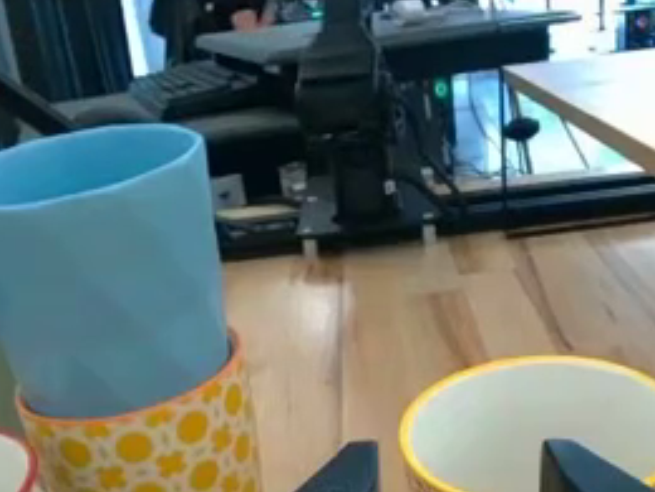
Question: The point at <280, 258> — depth (inches)? Digits only.
Answer: 29.6

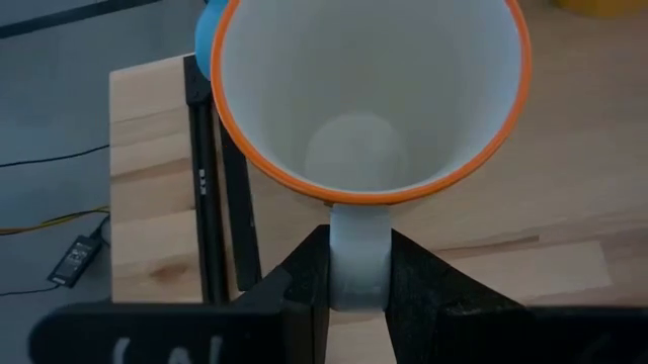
Question: The point at <68, 30> — depth (inches)? Digits only.
Answer: 59.4

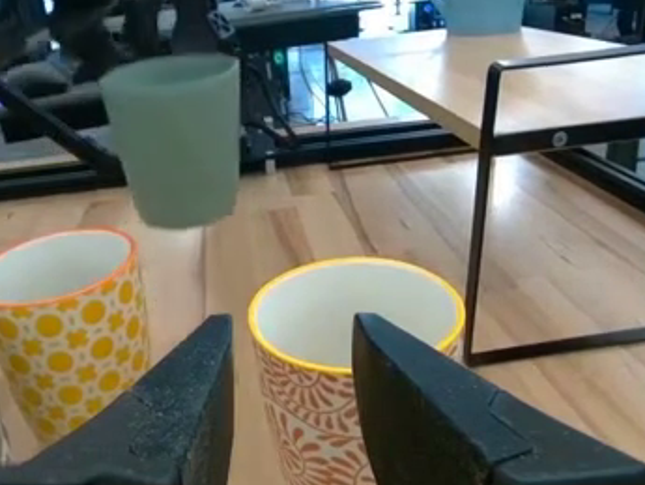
Question: The point at <552, 117> — depth (inches)? Digits only.
Answer: 13.0

